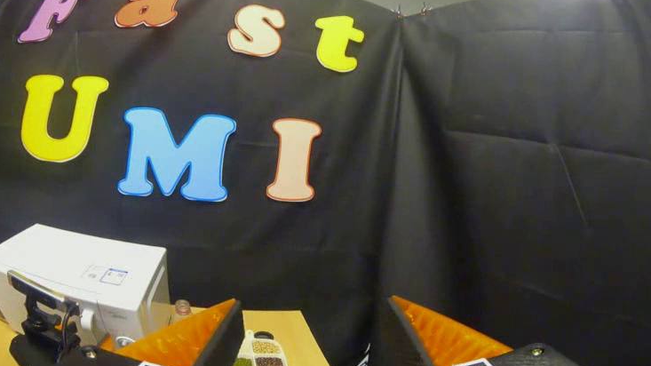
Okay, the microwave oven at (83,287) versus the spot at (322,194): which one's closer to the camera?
The microwave oven at (83,287).
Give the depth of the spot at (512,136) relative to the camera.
566 millimeters.
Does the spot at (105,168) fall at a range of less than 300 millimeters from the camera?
No.
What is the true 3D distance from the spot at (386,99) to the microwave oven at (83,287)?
1108 millimeters.
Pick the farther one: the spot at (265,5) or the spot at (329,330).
The spot at (329,330).
